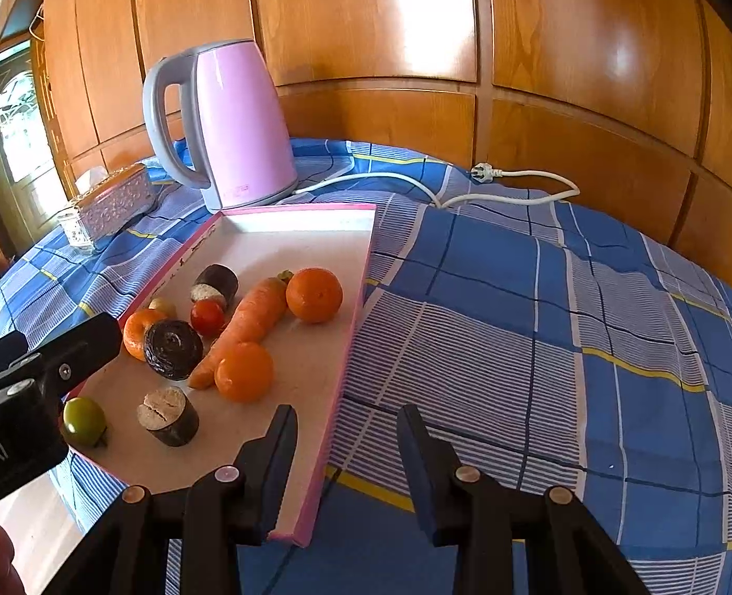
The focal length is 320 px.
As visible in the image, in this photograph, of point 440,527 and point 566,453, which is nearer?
point 440,527

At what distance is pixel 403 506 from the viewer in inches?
5.29

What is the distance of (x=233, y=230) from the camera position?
1.151ft

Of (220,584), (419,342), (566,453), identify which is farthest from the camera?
(419,342)

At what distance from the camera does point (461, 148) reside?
1.497ft

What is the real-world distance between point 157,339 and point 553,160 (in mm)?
540

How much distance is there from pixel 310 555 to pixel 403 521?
0.161 ft

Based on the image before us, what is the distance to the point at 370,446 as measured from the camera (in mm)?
161

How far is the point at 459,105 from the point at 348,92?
0.18 meters

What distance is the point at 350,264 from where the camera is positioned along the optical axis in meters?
0.28

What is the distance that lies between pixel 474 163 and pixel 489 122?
77mm

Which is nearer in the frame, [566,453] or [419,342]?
[566,453]

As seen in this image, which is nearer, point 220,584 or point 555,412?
point 220,584

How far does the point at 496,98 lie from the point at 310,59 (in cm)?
30.9

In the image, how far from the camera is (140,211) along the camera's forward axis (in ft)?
1.52

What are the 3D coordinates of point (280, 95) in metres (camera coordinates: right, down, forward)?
(-0.150, -0.380, 0.498)

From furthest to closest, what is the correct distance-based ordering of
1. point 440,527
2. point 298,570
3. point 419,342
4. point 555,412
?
point 419,342 → point 555,412 → point 298,570 → point 440,527

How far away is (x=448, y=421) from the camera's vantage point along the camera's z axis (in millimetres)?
171

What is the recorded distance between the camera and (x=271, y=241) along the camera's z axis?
328mm

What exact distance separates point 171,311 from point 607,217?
1.857 ft

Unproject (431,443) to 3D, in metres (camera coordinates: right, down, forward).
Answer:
(0.021, 0.044, 0.089)

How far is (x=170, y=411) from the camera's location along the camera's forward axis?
147 millimetres

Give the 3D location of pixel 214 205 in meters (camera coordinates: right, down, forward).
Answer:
(-0.202, -0.128, 0.390)
